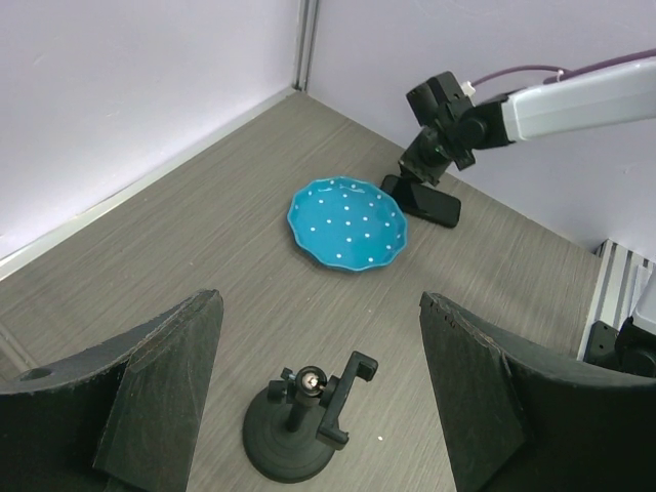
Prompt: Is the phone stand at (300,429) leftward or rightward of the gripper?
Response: Left.

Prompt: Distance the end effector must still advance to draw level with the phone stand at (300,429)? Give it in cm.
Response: 5.1 cm.

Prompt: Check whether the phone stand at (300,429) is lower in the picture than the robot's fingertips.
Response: Yes.

